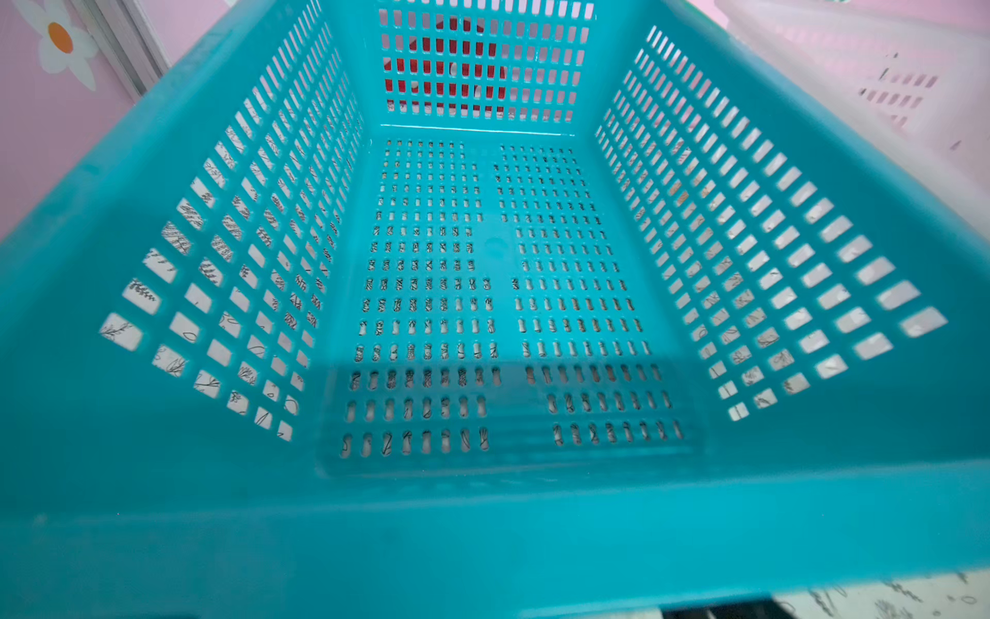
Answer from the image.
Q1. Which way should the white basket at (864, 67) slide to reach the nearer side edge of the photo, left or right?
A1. right

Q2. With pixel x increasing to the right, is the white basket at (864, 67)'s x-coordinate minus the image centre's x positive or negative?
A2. positive

